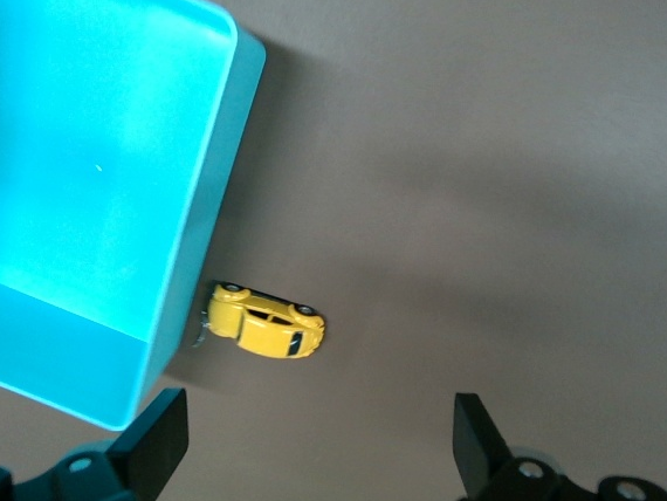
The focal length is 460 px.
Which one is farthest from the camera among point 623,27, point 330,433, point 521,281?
point 330,433

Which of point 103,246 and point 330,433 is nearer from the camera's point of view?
point 103,246

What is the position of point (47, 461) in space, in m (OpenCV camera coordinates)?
(-0.324, 0.239, 0.524)

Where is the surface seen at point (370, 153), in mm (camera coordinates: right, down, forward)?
(30, -78, 366)

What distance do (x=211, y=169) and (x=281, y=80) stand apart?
103 millimetres

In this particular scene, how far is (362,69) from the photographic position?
1.134 ft

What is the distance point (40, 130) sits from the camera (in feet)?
1.29

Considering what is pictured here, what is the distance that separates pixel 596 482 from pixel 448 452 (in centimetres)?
15.0

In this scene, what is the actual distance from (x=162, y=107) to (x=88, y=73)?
2.56 inches

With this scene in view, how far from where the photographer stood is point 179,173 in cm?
39.1

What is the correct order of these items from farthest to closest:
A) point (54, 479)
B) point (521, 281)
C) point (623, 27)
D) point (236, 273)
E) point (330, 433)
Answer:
point (330, 433), point (236, 273), point (521, 281), point (623, 27), point (54, 479)

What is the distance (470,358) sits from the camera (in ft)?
1.36

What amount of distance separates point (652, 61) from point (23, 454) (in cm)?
72.0

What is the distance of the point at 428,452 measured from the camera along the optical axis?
17.94 inches

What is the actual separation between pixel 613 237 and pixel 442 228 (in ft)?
0.46

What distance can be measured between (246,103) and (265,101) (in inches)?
1.12

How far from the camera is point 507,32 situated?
325mm

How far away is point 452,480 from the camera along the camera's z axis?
1.522 ft

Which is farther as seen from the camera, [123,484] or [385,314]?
[385,314]

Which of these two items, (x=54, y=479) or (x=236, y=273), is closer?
(x=54, y=479)

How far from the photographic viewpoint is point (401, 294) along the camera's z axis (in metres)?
0.40

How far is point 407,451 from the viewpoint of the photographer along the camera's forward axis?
0.46 m

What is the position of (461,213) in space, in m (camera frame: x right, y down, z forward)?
(0.107, -0.031, 0.373)
